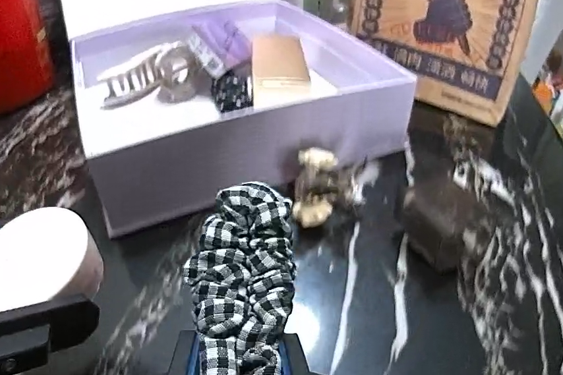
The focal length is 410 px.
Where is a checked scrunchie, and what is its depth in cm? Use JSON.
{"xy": [241, 267], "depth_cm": 12.4}
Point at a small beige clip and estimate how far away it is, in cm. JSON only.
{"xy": [318, 188], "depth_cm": 22.3}
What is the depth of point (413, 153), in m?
0.283
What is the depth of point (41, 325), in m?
0.111
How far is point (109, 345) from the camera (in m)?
0.190
